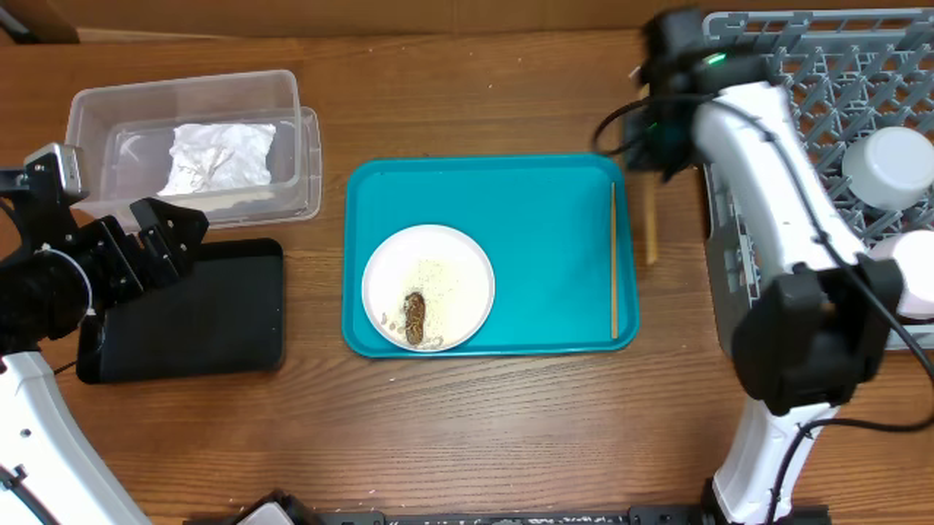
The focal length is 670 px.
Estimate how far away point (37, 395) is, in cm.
37.3
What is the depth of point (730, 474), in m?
0.657
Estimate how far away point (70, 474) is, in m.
0.365
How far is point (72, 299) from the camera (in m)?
0.479
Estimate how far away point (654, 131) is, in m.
0.713
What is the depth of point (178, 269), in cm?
51.7
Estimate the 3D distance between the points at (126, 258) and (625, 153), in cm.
51.9
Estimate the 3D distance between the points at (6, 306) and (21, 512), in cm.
11.6
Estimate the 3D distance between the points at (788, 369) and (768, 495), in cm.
18.9
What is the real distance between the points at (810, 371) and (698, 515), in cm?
27.9
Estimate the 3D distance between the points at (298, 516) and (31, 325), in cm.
35.6
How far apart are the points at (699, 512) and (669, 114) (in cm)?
41.6
